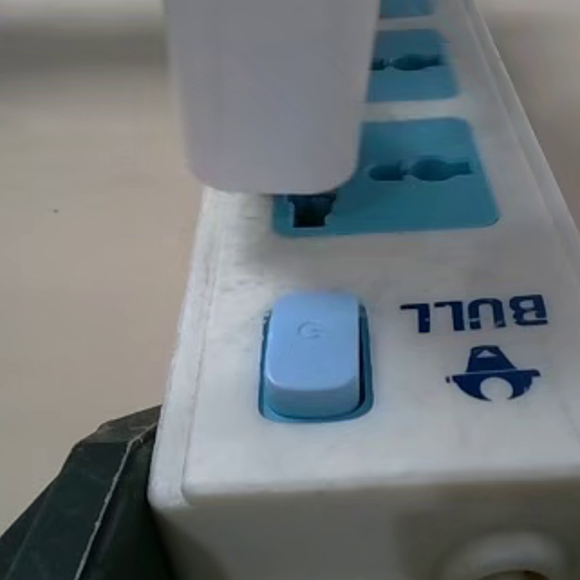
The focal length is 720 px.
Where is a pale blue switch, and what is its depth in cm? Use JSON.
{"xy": [311, 360], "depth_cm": 7.5}
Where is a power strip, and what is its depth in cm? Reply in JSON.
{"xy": [409, 414], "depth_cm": 7.4}
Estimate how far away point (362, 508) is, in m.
0.071
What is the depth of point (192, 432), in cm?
7.4
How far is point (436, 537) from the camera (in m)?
0.075
